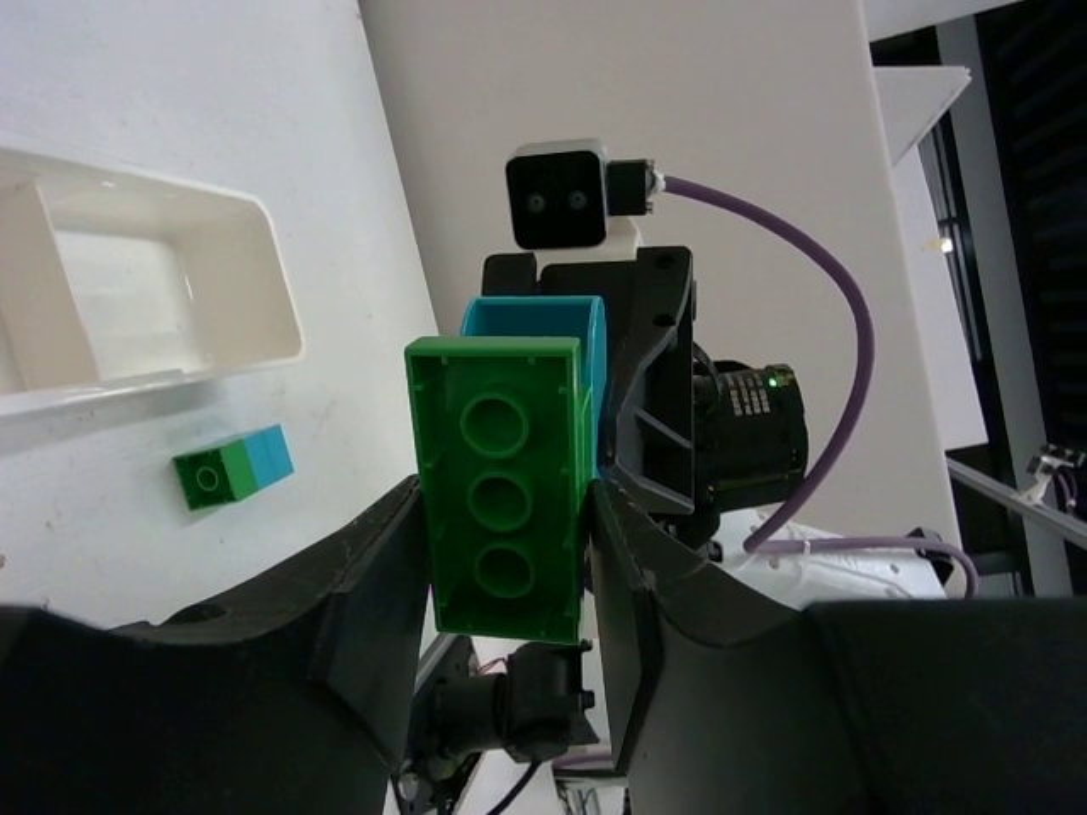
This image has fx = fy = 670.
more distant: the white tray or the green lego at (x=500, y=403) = The white tray.
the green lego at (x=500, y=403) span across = 0.033 meters.
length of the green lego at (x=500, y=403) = 0.063 meters.
